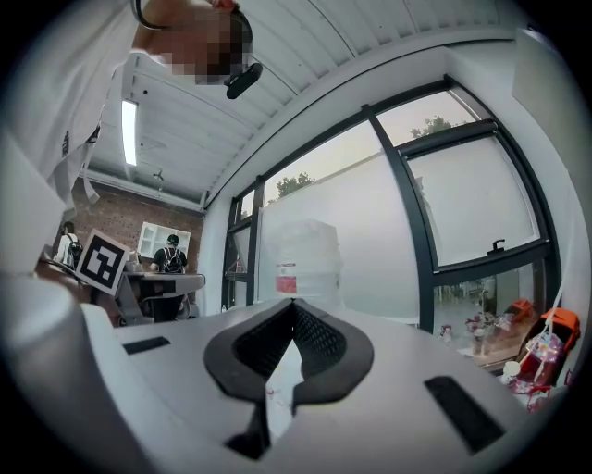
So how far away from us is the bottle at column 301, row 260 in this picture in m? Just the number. 0.42
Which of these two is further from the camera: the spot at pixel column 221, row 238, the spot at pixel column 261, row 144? spot at pixel column 221, row 238
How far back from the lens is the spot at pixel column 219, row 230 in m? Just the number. 2.33
